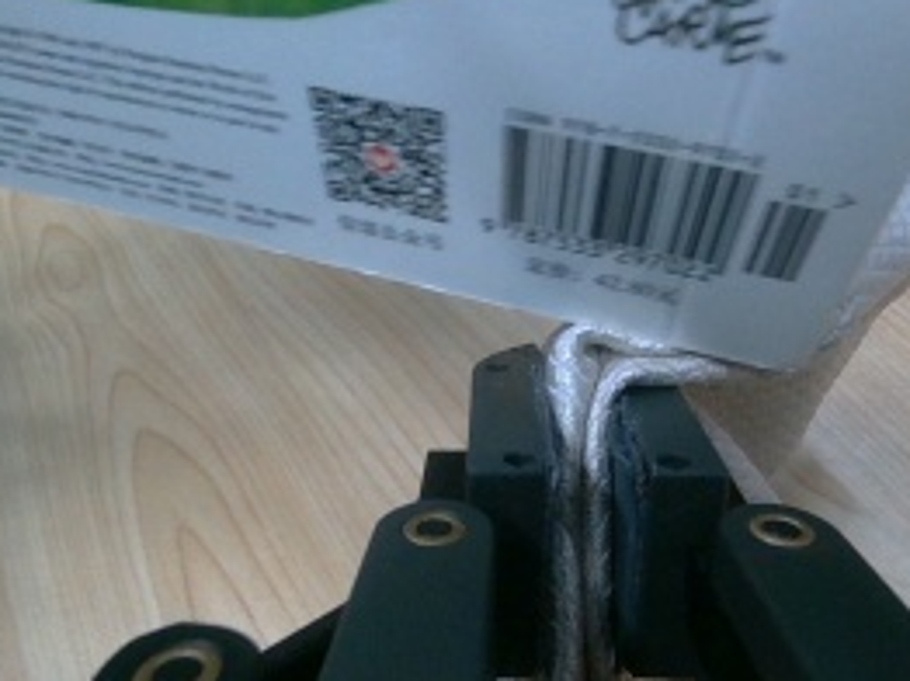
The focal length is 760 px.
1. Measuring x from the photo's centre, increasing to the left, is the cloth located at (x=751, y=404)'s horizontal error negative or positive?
negative
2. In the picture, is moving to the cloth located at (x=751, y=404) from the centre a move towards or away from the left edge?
away from
